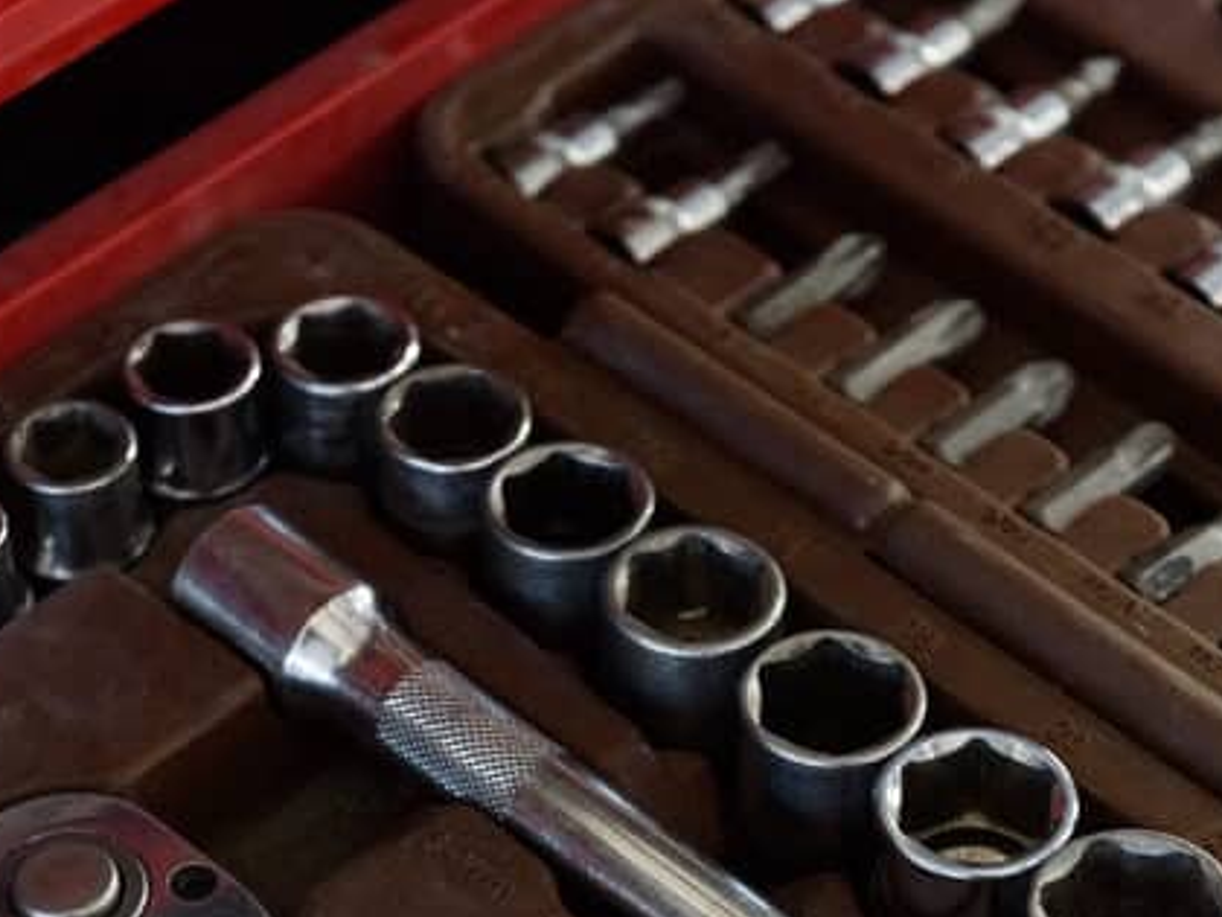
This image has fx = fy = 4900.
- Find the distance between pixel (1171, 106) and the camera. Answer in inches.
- 28.6 in.
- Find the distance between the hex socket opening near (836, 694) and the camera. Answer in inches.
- 25.6 in.
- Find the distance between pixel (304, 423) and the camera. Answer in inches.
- 26.6 in.
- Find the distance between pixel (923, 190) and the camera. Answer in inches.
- 27.6 in.
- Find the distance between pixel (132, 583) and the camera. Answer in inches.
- 25.9 in.
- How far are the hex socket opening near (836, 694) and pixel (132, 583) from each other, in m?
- 0.096 m.
